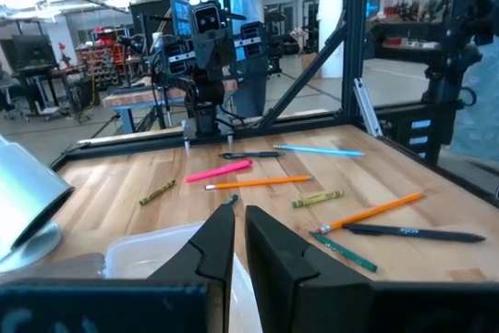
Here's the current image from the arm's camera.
### Does a tool sliding straight from the orange pencil near (x=372, y=212) to the white cylinder near (x=13, y=192) move toward the image's left edge?
Yes

### Does moving the orange pencil near (x=372, y=212) leftward, as the camera sees it, eat into the gap between it and the white cylinder near (x=13, y=192)?
Yes

